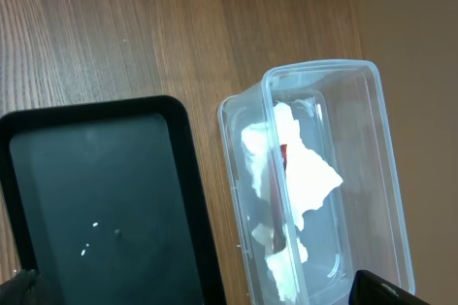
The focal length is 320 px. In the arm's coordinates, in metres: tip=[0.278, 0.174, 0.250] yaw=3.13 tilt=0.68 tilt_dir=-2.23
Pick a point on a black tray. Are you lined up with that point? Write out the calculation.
Black tray: pixel (95, 160)
Where the gripper would land if it went straight down: (87, 222)
Offset right in the image ≈ 0.006 m
Offset up in the image ≈ 0.066 m
Image right, in the arm's axes = (cos(yaw), sin(yaw)) = (cos(3.13), sin(3.13)) = (-1.000, 0.012)
Image up, in the arm's axes = (-sin(yaw), cos(yaw)) = (-0.012, -1.000)
Move = offset right · image right + offset up · image up = 0.006 · (-1.000, 0.012) + 0.066 · (-0.012, -1.000) = (-0.007, -0.066) m
Target = tip + move = (0.278, 0.174) + (-0.007, -0.066) = (0.271, 0.108) m
Distance to move = √((-0.007)² + (-0.066)²) = 0.066 m
Lined up (within 0.02 m)? 0.066 ≥ 0.02, so no
